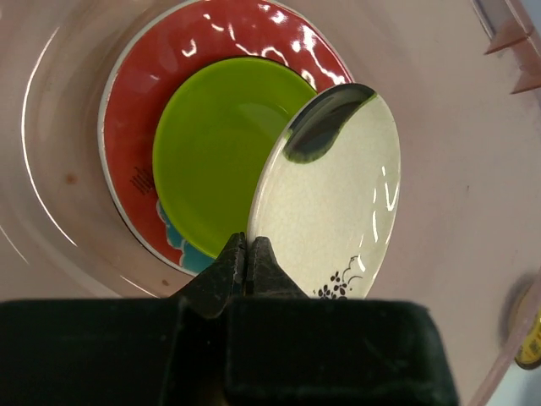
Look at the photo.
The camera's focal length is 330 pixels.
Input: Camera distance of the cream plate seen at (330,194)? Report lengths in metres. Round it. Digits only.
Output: 0.19
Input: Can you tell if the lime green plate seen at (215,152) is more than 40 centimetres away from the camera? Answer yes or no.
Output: No.
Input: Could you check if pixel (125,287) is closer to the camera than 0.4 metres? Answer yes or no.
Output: Yes.
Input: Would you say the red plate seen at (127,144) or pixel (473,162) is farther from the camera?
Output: pixel (473,162)
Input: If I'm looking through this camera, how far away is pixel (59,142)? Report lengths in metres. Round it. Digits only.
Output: 0.24
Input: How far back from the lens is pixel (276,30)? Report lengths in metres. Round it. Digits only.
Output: 0.25
